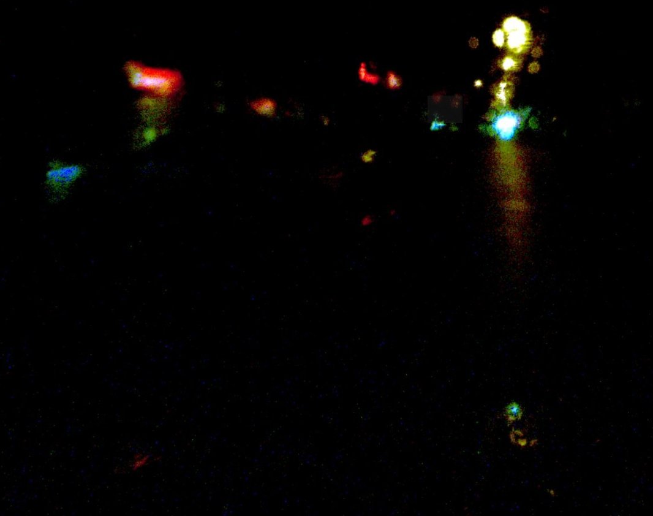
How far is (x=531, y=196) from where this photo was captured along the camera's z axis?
440 inches

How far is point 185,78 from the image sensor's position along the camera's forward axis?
20348 millimetres

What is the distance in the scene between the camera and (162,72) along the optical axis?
19277mm

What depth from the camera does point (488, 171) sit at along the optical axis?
649 inches
